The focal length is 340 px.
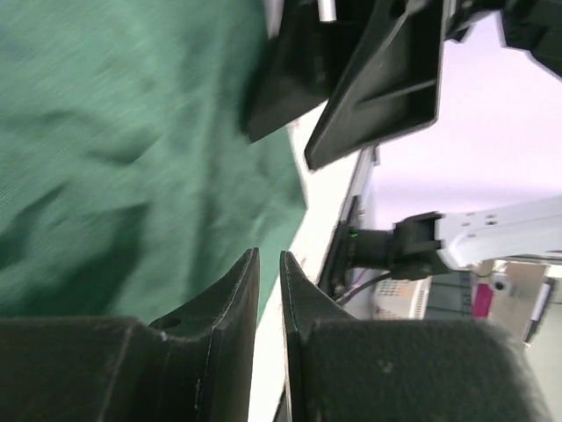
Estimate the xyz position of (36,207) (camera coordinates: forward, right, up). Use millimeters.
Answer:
(109, -79, 2)

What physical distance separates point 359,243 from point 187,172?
0.39 meters

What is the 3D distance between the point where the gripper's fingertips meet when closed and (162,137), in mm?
75

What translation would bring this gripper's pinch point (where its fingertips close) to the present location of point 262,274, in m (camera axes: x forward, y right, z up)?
(0.121, -0.010, -0.028)

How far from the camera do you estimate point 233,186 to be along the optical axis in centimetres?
22.0

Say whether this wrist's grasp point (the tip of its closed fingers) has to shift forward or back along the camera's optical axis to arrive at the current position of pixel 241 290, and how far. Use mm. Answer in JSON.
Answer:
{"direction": "back", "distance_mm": 51}

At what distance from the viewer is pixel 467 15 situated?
0.21m

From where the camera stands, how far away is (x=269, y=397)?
0.30 meters

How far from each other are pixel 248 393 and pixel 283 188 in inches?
8.05

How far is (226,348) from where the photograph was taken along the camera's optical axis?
0.07 metres

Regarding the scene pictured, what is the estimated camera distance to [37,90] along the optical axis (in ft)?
0.35

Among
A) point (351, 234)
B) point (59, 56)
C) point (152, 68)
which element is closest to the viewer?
point (59, 56)

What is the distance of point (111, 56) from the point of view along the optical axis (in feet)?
0.43

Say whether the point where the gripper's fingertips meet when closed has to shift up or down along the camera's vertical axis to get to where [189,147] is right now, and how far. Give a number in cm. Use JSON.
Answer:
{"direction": "up", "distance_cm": 5.4}

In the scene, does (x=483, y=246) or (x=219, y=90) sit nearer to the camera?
(x=219, y=90)

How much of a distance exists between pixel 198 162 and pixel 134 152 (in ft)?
0.14

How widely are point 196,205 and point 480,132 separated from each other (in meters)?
0.65

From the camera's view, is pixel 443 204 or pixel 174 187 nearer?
pixel 174 187

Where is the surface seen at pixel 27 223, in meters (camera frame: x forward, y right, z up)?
(0.107, -0.081, -0.003)

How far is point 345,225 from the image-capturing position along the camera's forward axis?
51.9 centimetres

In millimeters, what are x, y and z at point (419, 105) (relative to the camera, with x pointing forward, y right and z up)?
(193, 77, 62)

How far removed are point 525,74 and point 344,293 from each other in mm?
477

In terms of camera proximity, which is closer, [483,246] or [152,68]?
[152,68]

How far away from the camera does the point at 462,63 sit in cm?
59.5

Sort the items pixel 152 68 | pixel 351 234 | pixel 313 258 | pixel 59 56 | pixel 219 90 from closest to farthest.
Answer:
pixel 59 56, pixel 152 68, pixel 219 90, pixel 313 258, pixel 351 234

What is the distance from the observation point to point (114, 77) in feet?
0.44

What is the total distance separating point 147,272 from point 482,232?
410 mm
